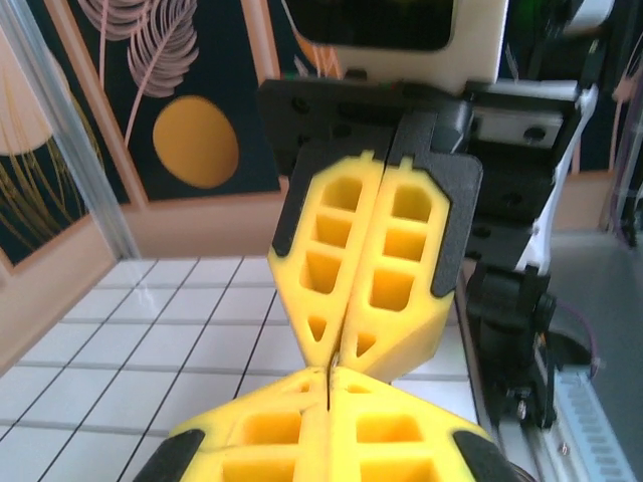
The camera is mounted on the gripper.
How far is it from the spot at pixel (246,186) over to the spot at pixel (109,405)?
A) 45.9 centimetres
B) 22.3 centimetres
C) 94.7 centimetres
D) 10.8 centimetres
A
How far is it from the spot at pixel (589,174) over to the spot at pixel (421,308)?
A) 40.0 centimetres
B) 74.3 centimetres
B
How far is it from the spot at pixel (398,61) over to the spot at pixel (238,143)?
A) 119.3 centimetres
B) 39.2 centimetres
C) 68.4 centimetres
C
